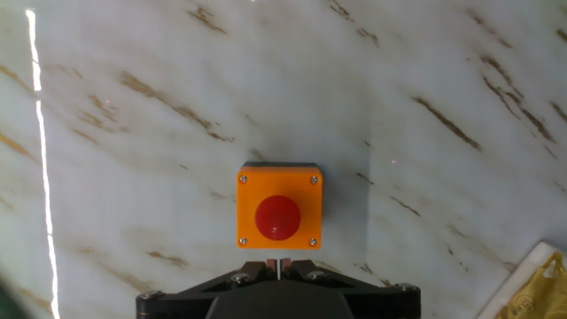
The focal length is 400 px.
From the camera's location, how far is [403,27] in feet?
1.322

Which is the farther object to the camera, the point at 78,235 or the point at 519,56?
the point at 78,235

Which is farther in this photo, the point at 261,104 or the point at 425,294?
the point at 425,294

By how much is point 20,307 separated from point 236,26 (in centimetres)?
38.7

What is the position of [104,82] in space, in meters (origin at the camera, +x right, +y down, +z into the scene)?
(-0.186, -0.075, 0.411)

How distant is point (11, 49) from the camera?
1.329 feet

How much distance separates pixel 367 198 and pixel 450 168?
92 mm

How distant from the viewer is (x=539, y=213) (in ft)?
1.405

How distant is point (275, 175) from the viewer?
0.359m

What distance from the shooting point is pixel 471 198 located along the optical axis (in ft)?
1.399

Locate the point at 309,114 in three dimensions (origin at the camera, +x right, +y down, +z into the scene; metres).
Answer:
(0.024, -0.043, 0.415)

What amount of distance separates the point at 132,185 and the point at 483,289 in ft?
1.298

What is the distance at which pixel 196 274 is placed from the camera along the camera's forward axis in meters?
0.439

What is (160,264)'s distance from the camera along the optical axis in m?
0.438

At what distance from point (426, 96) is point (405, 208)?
0.394 ft

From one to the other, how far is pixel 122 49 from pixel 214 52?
93 millimetres

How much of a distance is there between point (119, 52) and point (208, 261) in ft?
0.779

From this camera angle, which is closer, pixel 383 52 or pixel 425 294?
pixel 383 52

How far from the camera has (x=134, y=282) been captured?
0.440 m

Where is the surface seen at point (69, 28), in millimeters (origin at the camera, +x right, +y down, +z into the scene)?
(-217, -128, 403)

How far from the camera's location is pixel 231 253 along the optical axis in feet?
1.431
